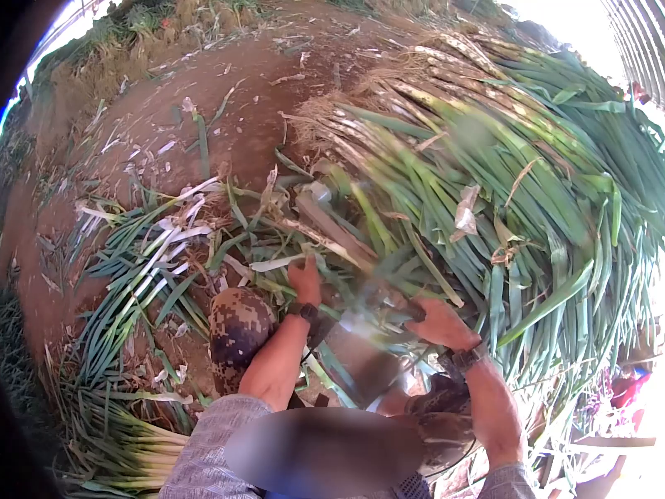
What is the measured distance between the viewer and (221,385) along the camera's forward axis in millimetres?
369

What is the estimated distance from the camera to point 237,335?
0.370m

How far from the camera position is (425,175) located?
50.0cm

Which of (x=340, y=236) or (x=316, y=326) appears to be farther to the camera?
(x=340, y=236)

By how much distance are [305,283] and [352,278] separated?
38.0 centimetres

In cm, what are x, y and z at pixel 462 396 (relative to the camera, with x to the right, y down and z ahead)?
(23.3, 27.7, 37.3)

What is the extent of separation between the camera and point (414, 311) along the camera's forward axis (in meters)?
0.441

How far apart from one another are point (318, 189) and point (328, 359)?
0.556 m

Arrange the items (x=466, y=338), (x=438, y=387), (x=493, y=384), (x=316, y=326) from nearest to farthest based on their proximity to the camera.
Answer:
1. (x=493, y=384)
2. (x=466, y=338)
3. (x=316, y=326)
4. (x=438, y=387)

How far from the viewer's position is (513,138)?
0.358 meters

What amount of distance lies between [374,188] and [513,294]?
425 mm

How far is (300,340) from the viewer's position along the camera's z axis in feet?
1.471

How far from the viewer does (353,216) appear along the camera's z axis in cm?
98.4

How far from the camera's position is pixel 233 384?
36.3 centimetres

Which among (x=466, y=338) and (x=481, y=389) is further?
(x=466, y=338)

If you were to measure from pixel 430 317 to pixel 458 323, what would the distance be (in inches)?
2.01

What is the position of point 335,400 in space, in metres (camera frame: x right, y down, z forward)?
(-0.004, 0.515, 0.765)

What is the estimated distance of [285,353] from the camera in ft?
1.286

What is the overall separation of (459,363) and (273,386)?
0.305 m

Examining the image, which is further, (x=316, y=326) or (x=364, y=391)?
(x=364, y=391)

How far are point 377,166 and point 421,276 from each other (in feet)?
0.941

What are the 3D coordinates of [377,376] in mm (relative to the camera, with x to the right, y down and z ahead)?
(141, 434, 789)

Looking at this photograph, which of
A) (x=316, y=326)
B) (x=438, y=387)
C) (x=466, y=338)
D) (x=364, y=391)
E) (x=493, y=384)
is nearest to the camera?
(x=493, y=384)
